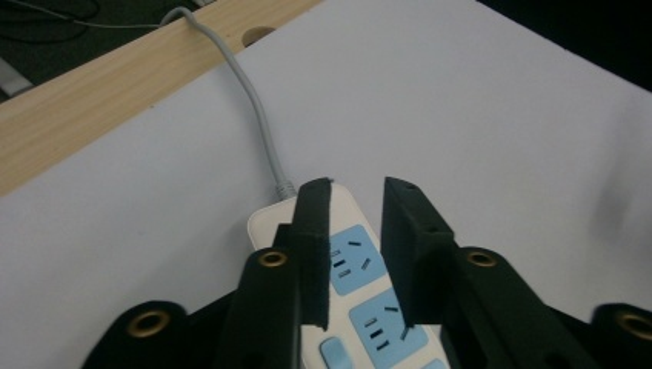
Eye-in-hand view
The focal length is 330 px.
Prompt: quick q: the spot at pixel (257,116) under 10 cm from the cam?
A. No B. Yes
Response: A.

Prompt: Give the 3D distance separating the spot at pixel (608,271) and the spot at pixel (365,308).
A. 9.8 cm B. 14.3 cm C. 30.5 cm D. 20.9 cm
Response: D.

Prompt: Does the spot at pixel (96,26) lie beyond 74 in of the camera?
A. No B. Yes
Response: A.

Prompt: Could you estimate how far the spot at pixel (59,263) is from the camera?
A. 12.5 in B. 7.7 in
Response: B.

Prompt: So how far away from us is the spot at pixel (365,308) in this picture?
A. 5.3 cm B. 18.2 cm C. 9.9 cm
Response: B.

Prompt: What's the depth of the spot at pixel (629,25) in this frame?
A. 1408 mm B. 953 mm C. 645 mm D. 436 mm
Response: D.

